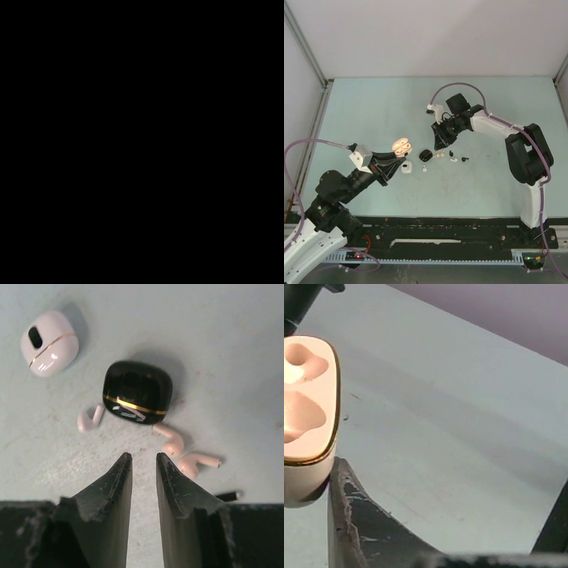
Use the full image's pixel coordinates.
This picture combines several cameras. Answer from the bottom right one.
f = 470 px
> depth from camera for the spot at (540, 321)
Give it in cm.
85.2 centimetres.
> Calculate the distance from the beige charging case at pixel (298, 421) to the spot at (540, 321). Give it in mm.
783 millimetres.
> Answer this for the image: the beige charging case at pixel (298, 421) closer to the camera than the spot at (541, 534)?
Yes.
